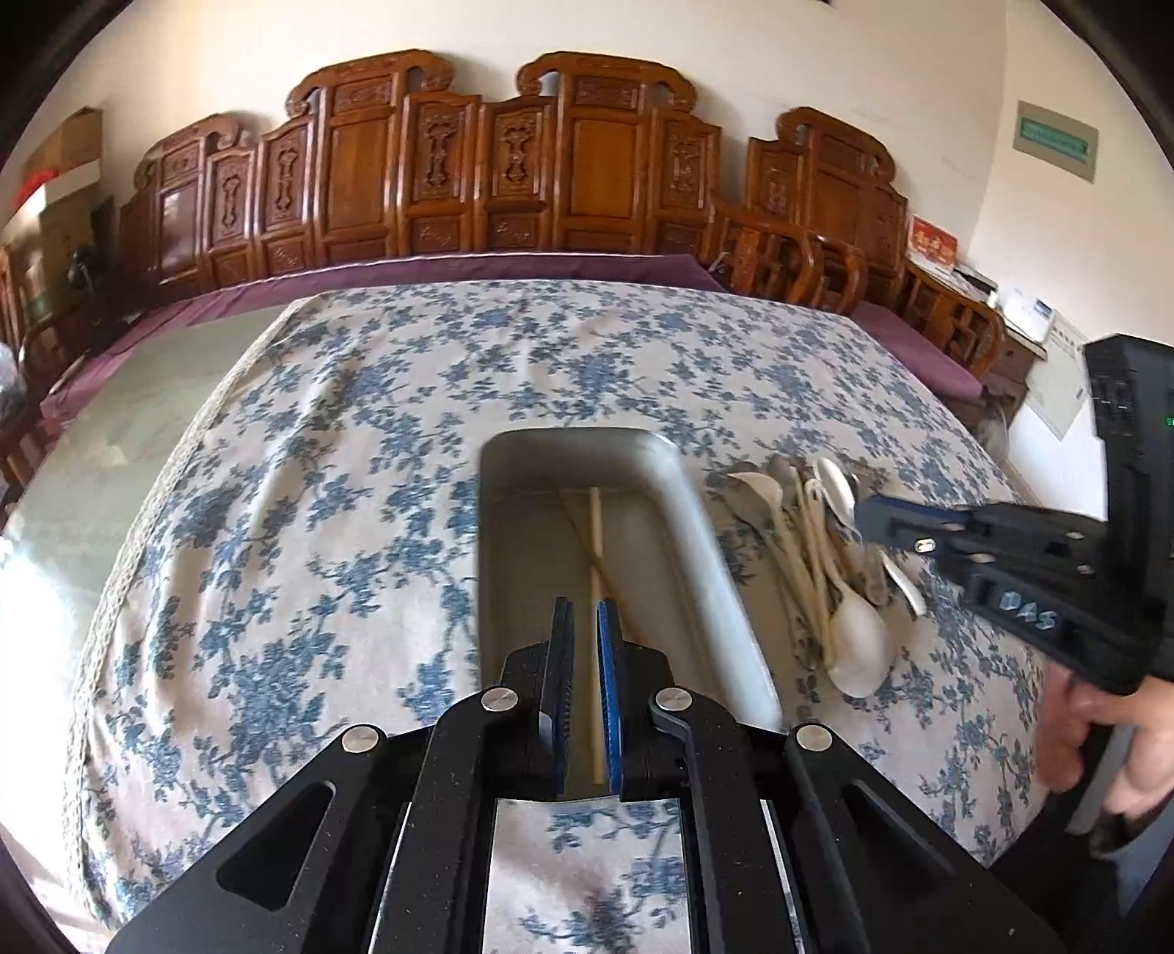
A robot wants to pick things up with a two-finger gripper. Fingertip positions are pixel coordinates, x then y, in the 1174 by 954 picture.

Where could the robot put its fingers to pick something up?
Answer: [[773, 572], [836, 550]]

